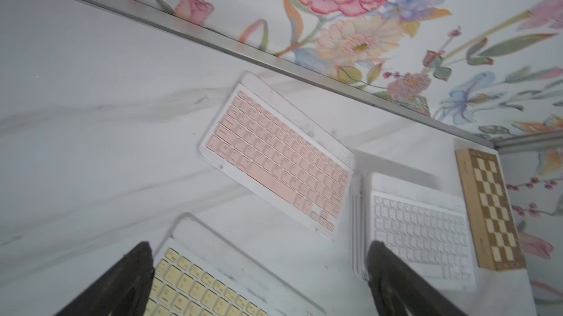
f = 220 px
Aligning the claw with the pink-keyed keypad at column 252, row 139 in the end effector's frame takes 14 millimetres left and 67 millimetres down.
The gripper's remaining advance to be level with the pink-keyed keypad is 220 millimetres.
